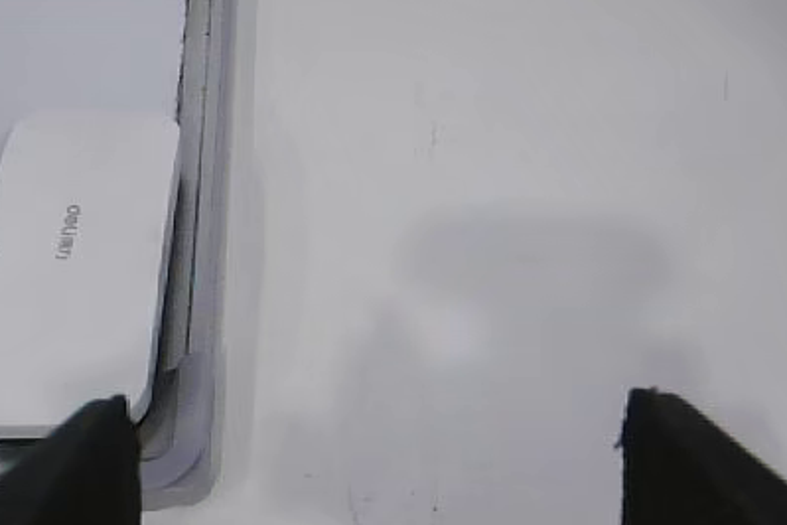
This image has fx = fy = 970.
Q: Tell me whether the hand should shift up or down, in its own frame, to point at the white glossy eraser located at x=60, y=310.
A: down
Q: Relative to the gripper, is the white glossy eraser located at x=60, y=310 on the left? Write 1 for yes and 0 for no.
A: 1
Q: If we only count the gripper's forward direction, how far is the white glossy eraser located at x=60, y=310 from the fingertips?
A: 0.178 m
